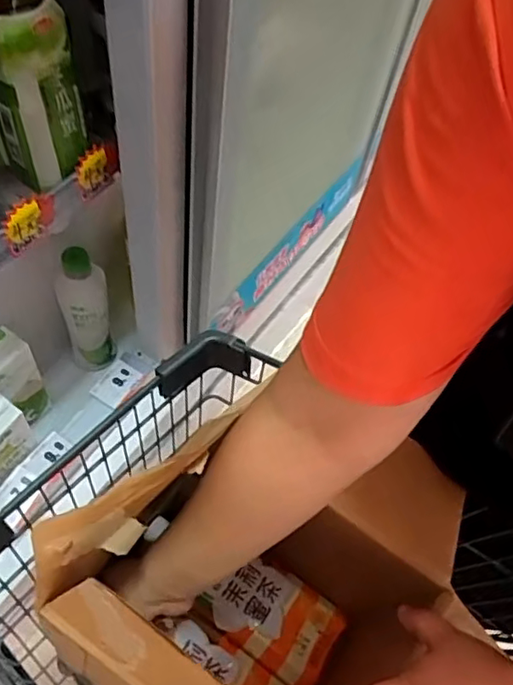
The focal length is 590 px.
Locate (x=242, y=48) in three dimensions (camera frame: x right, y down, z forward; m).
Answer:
(-0.016, -0.286, 0.600)

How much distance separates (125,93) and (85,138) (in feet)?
0.214

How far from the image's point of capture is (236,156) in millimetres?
718

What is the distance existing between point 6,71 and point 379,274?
44.0cm

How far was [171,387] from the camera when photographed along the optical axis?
1.841 feet

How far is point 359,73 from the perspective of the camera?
37.55 inches

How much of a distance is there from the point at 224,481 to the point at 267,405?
6.3cm

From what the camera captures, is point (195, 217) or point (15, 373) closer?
point (195, 217)

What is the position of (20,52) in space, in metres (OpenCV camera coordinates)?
(-0.209, -0.256, 0.528)

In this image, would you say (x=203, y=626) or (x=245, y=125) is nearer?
(x=203, y=626)

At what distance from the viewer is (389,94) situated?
1.088 meters

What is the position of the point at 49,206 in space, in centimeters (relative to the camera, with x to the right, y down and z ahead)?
(-22.5, -14.7, 63.6)

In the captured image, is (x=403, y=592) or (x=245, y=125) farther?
(x=245, y=125)

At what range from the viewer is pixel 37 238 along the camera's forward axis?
0.636 m

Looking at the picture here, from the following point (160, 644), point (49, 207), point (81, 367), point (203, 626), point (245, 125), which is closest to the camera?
point (160, 644)

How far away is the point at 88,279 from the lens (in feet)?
2.752

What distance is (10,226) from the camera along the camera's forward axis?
596mm

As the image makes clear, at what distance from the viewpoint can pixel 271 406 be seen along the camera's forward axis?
1.157 ft

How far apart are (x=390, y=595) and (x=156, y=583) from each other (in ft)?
0.819

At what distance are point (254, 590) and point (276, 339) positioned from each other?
2.583ft

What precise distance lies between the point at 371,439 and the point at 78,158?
460 mm

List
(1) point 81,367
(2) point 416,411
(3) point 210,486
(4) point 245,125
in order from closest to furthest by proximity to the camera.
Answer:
(2) point 416,411 → (3) point 210,486 → (4) point 245,125 → (1) point 81,367

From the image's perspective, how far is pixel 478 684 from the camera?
1.132ft
